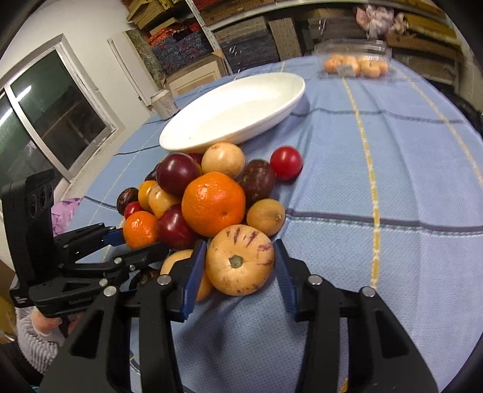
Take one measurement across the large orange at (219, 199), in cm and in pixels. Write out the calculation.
Actual size ≈ 4.8 cm
Edge pixels: (184, 217), (242, 188)
Apparent size = √((242 - 184)² + (217 - 188)²) = 65 px
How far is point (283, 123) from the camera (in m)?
0.232
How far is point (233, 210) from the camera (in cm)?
13.0
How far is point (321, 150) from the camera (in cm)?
17.5
